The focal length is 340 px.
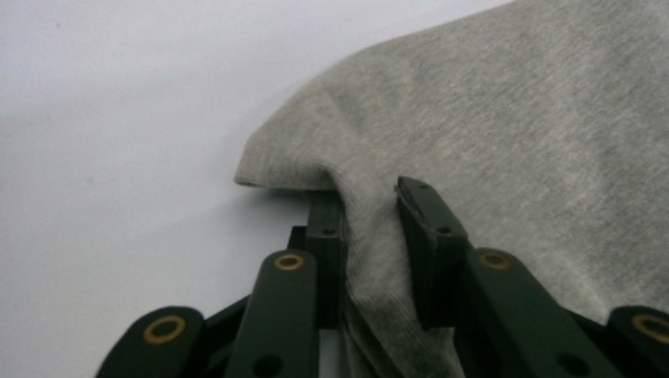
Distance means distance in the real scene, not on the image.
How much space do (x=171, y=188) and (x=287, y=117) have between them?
5.2 cm

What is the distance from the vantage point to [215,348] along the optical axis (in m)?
0.062

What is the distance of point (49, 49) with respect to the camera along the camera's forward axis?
0.422 ft

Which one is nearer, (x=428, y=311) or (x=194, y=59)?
(x=428, y=311)

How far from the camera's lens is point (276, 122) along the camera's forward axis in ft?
0.283

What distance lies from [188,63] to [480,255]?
0.406 ft

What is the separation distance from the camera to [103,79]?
126 mm

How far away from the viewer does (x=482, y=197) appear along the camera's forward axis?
0.293 ft

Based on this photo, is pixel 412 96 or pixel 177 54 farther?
pixel 177 54

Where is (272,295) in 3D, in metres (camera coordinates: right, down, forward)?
(-0.011, 0.019, 0.060)

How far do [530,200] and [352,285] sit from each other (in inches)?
2.03

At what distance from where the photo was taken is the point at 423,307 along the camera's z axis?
0.073 metres

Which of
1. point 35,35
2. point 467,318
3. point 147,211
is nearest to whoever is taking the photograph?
point 467,318

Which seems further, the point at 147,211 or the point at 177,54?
the point at 177,54

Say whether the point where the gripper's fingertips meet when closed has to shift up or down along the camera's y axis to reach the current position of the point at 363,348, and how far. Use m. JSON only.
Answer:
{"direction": "down", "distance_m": 0.029}

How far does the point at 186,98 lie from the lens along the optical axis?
0.414 ft

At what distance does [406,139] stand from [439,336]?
51 millimetres

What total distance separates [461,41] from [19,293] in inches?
6.10

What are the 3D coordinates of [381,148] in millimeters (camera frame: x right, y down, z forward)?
(13, -11, 94)

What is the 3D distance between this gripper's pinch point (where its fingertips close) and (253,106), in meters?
0.057

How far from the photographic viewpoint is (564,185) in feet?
0.291

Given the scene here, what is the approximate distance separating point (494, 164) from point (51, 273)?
13.0 cm

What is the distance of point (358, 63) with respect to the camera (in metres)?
0.106

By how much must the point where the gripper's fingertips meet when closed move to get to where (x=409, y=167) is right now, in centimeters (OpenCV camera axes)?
(1.1, -1.3, -2.1)

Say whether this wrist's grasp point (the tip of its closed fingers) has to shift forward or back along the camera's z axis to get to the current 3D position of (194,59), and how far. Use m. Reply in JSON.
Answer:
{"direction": "forward", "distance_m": 0.020}

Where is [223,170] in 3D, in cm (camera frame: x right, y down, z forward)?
(-3.8, -0.6, 11.7)

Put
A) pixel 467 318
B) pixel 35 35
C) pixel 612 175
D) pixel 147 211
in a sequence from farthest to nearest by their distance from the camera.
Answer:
pixel 35 35 → pixel 147 211 → pixel 612 175 → pixel 467 318
